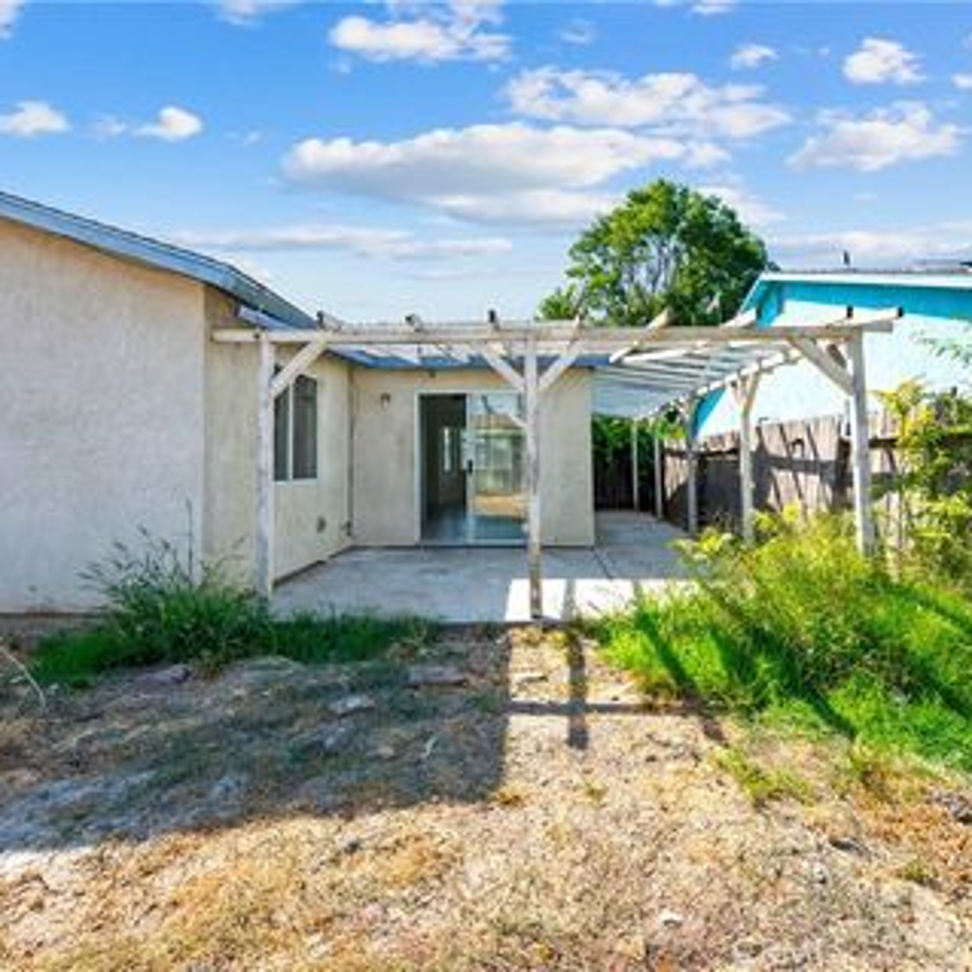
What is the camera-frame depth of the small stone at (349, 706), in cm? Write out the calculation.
Edge pixels: (330, 709), (373, 699)
Real size across the line of sight ≈ 28.8 cm
Apparent size = √((373 - 330)² + (709 - 699)²) = 44 px
Focal length ≈ 850 px
Distance from the camera = focal length × real size / apparent size = 850 × 28.8 / 44 = 556.4 cm
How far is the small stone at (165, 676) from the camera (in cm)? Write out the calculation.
Edge pixels: (146, 682), (191, 670)
Real size across the line of sight ≈ 34.1 cm
Apparent size = √((191 - 146)² + (682 - 670)²) = 47 px
Distance from the camera = focal length × real size / apparent size = 850 × 34.1 / 47 = 616.7 cm
